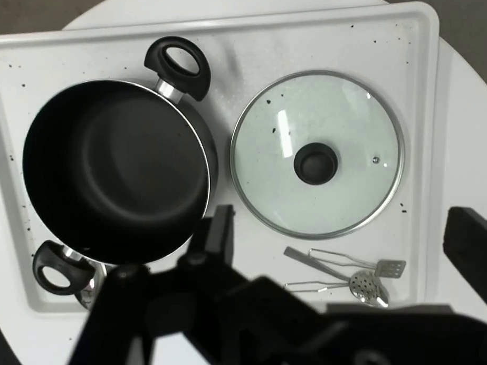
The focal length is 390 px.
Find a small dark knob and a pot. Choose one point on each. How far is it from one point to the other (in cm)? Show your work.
Small dark knob: pixel (314, 157), depth ≈ 50.4 cm
Pot: pixel (120, 154), depth ≈ 59.1 cm
Offset in the image plane ≈ 28.6 cm
Depth offset = 59.1 - 50.4 = 8.7 cm
Straight-line distance = √(offset in the image plane² + depth offset²) = √(28.6² + 8.7²) = 29.9 cm
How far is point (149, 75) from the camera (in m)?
0.553
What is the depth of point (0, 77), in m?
0.566
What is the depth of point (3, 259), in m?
0.661
